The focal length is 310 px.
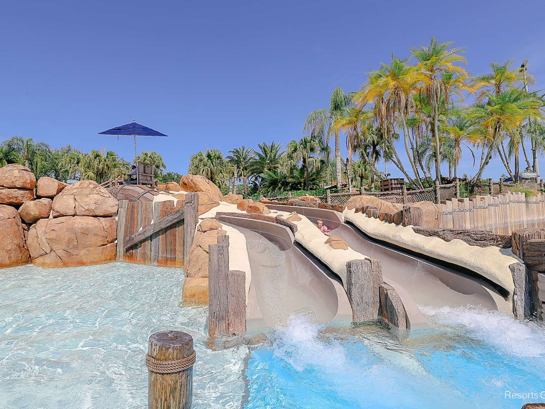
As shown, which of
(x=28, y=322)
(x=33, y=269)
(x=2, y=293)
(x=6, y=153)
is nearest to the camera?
(x=28, y=322)

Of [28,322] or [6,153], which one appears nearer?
[28,322]

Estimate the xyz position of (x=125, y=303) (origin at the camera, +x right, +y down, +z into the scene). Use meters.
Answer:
(-2.83, 1.91, 5.74)

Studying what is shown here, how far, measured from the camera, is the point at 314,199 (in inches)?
675

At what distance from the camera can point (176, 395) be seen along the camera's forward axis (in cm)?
190

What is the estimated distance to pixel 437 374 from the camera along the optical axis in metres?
2.93

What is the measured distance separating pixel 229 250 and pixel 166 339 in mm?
4329

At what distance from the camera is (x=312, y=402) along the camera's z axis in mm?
2713

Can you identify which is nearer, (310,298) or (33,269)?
(310,298)

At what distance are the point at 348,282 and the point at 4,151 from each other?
39591 mm

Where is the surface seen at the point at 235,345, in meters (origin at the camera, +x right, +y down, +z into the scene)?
(-0.45, 1.71, 3.69)

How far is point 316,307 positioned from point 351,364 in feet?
4.72

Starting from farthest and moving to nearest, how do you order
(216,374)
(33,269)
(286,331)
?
(33,269) > (286,331) > (216,374)

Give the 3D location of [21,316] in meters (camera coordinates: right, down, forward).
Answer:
(-4.41, 1.97, 5.16)

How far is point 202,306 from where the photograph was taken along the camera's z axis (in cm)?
546

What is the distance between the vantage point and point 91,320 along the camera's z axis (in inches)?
197

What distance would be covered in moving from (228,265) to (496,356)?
3.03 m

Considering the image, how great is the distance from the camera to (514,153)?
27621 mm

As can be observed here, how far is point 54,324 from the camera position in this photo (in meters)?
4.84

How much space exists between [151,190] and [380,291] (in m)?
11.9

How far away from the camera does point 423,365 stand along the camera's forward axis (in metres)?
3.07

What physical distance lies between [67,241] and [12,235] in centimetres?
185

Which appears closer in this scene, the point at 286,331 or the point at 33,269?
the point at 286,331
